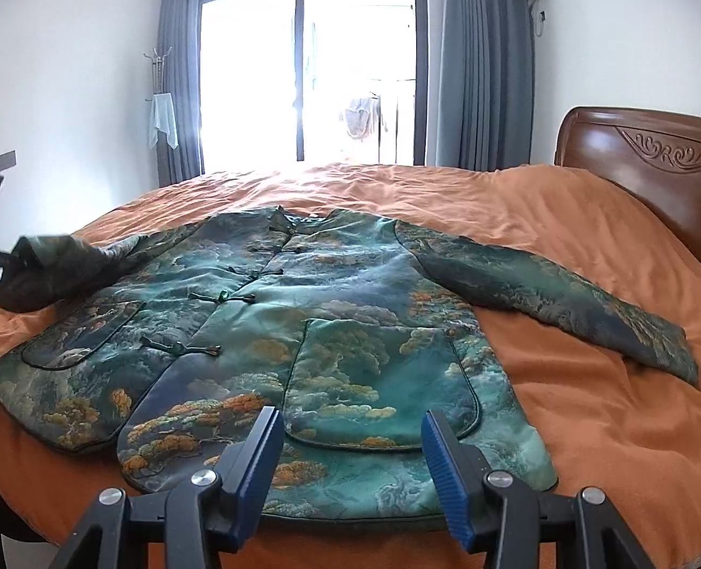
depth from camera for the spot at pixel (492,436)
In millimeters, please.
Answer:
Approximately 193 mm.
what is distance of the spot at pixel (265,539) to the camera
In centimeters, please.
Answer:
Close to 14.8 cm.
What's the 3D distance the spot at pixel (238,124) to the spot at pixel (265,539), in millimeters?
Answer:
I'd say 3459 mm.
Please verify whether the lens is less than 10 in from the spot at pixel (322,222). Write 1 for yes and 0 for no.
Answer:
0
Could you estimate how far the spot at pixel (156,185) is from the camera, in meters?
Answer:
The spot at pixel (156,185) sits about 2.732 m away.
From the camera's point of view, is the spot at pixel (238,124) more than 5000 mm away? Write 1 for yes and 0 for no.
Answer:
0
